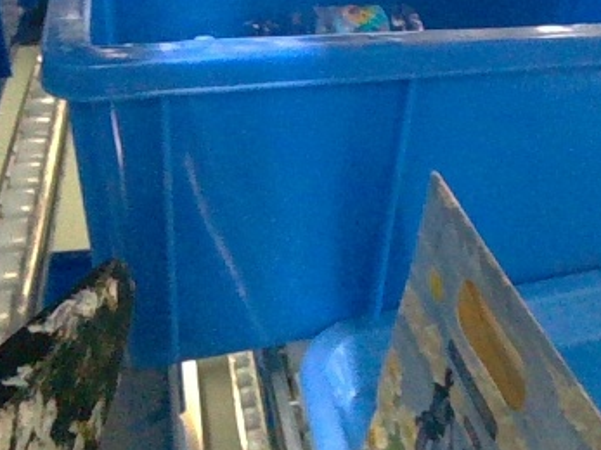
If we only count the gripper's forward direction, how far is the flowered bag seen at (x=484, y=431) from the fingertips in inches?
The along-axis distance from the fingertips to the flowered bag seen at (x=484, y=431) works out to 2.5 inches.

How should I move, left or right, to get my gripper in line with the flowered bag seen at (x=484, y=431)?
The flowered bag seen at (x=484, y=431) lies to the gripper's right.

Camera frame question: should the TCP go up or down to point at the flowered bag seen at (x=484, y=431)?
Going by the hand-eye camera, the hand must shift toward the flowered bag seen at (x=484, y=431) down.

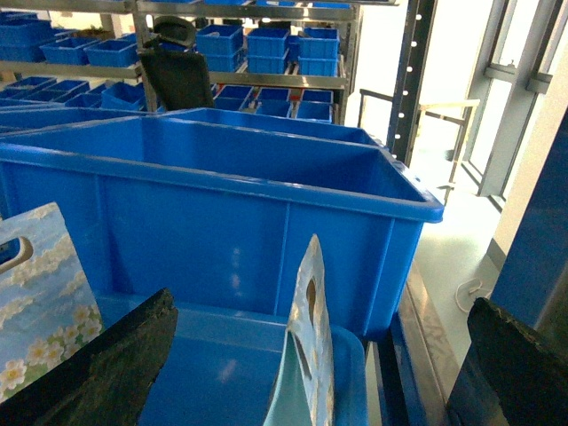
If we only count the gripper's forward direction, how far is the flowered bag seen at (x=50, y=315) from the fingertips in inches?
The along-axis distance from the fingertips to the flowered bag seen at (x=50, y=315) works out to 5.1 inches.

How should I move, left or right, to get my gripper in line with the flowered bag seen at (x=50, y=315)?
The flowered bag seen at (x=50, y=315) lies to the gripper's left.

Camera frame question: should the TCP go up or down to point at the flowered bag seen at (x=50, y=315)?
Going by the hand-eye camera, the hand must shift toward the flowered bag seen at (x=50, y=315) down.

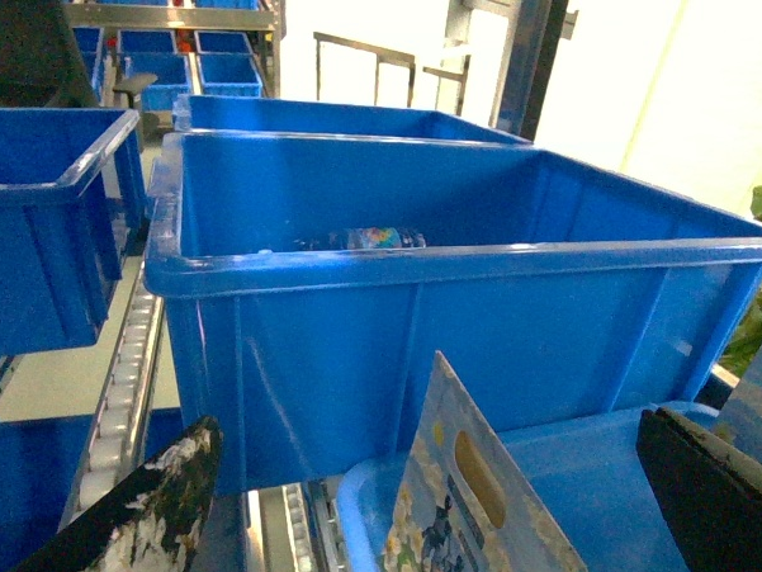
If we only count the gripper's forward direction, how far is the flowered bag seen at (x=476, y=539) from the fingertips in inches?
The along-axis distance from the fingertips to the flowered bag seen at (x=476, y=539) works out to 2.5 inches.

How should I move, left or right, to get my gripper in line with the flowered bag seen at (x=476, y=539)?
The flowered bag seen at (x=476, y=539) lies to the gripper's right.

Camera frame question: should the TCP go up or down to point at the flowered bag seen at (x=476, y=539)?
Going by the hand-eye camera, the hand must shift toward the flowered bag seen at (x=476, y=539) down.

